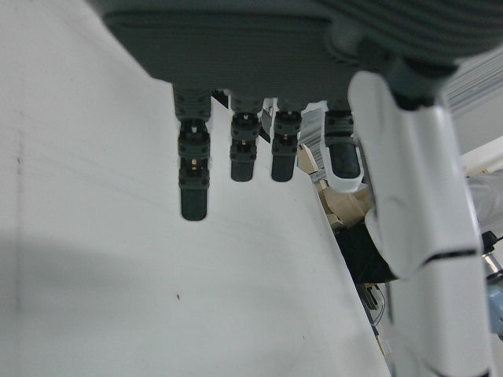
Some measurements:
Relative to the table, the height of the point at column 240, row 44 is 292 millimetres.
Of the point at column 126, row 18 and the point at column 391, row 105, the point at column 391, row 105 is higher.
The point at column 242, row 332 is 0 millimetres above the table.
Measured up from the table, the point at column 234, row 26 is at 293 millimetres.
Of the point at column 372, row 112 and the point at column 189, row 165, the point at column 372, row 112 is higher.
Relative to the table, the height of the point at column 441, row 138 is 321 millimetres.
